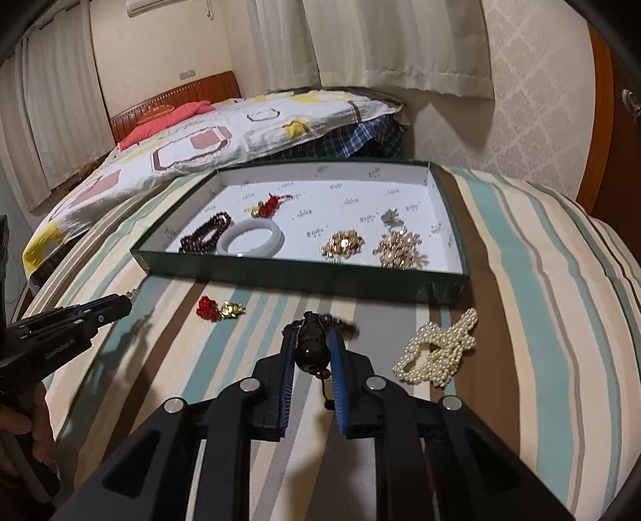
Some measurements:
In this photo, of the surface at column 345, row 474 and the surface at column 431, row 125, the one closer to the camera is the surface at column 345, row 474.
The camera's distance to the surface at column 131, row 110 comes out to one hundred sixty centimetres.
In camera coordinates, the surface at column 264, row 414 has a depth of six centimetres.
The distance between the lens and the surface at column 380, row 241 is twenty-four centimetres.
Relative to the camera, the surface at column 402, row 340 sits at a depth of sixteen centimetres.
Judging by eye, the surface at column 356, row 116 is seventy-seven centimetres from the camera.
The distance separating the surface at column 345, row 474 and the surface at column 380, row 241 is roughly twenty centimetres.
